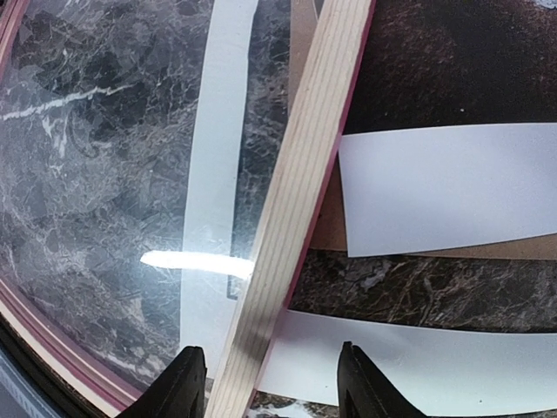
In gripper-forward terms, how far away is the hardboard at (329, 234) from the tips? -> approx. 4.0 centimetres
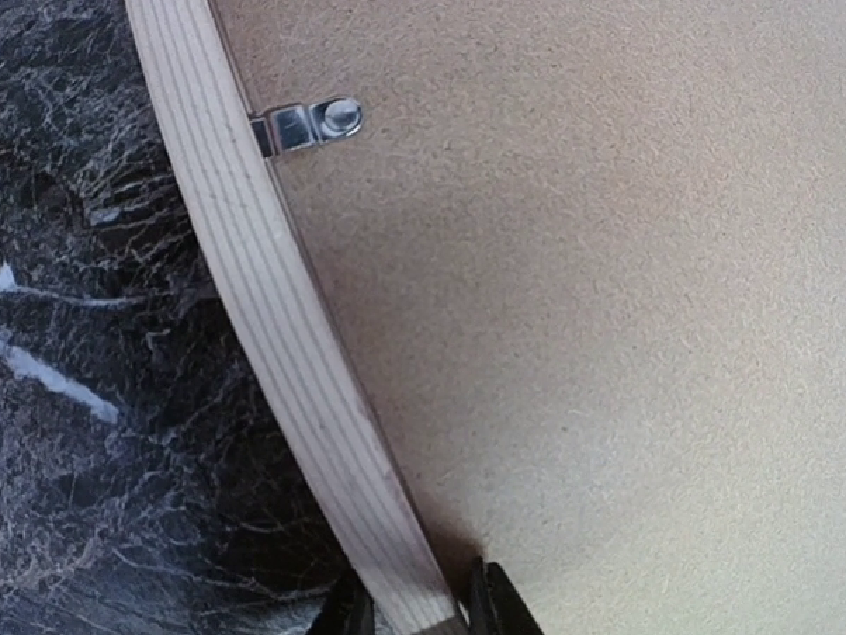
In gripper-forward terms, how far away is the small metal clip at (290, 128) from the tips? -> approx. 2.8 centimetres
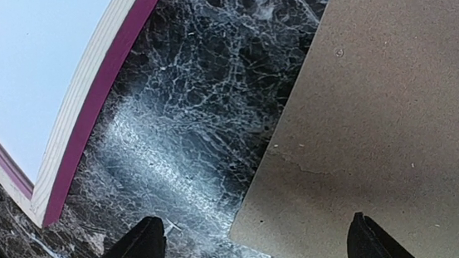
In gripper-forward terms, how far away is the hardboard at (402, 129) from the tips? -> approx. 4.4 centimetres
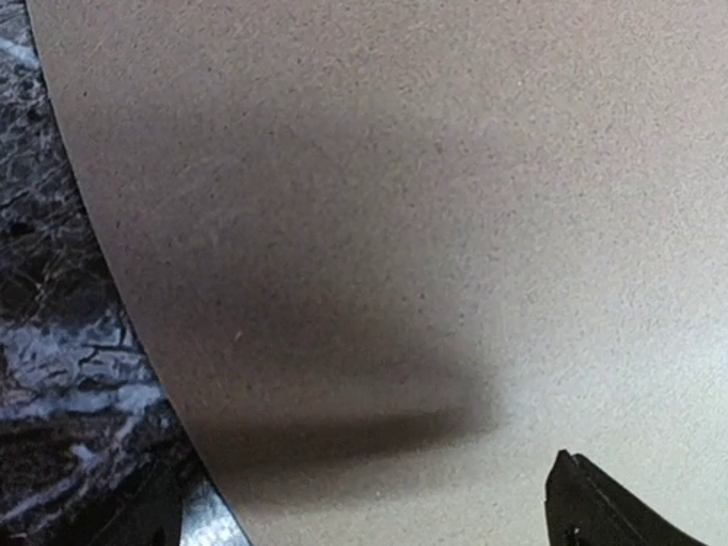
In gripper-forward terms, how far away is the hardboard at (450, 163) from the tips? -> approx. 4.6 centimetres
